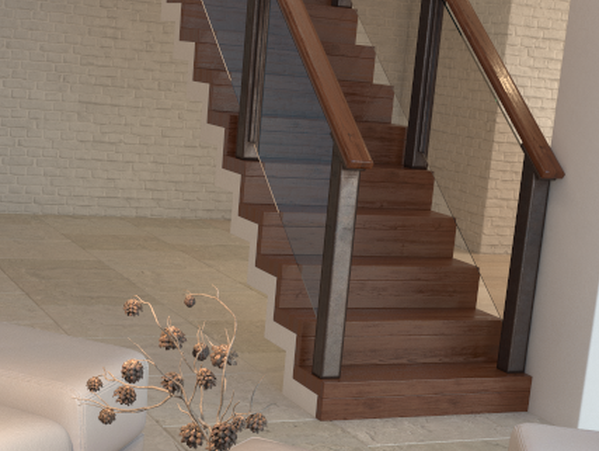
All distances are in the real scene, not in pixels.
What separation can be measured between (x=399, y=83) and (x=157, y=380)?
6.73 ft

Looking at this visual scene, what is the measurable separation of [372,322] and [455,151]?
3.47 feet

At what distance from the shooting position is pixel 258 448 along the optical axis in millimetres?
3104

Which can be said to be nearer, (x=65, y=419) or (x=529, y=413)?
(x=65, y=419)

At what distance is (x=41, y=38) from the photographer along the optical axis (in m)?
9.63

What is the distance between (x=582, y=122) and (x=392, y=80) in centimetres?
154

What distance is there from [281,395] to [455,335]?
0.82m

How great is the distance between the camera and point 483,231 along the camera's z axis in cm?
552

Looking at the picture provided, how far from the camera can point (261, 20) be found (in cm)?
559

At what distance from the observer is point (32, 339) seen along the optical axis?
3641 mm

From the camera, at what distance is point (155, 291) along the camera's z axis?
23.4ft

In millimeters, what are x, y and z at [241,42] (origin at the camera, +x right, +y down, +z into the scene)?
(-267, -840, 5817)

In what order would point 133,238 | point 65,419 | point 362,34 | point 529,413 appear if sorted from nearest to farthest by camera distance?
point 65,419 < point 529,413 < point 133,238 < point 362,34

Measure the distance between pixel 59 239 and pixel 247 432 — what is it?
4389mm

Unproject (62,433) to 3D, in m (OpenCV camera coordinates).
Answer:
(-0.63, 0.55, 3.23)

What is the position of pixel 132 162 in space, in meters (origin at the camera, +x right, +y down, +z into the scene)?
(-1.36, -0.50, 10.07)

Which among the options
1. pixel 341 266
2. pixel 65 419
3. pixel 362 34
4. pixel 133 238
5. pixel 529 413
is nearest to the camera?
pixel 65 419

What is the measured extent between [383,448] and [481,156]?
161cm

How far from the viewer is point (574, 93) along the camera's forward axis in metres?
5.05

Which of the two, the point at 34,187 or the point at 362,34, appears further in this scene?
the point at 362,34

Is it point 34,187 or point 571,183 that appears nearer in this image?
point 571,183

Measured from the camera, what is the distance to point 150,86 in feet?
32.9

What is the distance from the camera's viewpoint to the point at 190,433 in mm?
2092
